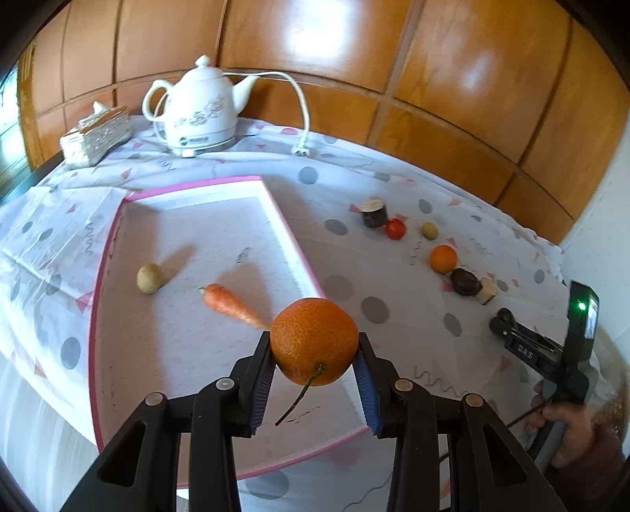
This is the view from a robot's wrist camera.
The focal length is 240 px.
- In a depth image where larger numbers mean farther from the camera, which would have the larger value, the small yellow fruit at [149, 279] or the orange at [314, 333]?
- The small yellow fruit.
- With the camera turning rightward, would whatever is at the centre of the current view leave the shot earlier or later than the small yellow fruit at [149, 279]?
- Later.
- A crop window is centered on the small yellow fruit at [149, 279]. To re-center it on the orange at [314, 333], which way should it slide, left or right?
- Right.
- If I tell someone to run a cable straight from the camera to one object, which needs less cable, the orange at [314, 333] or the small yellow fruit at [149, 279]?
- The orange.
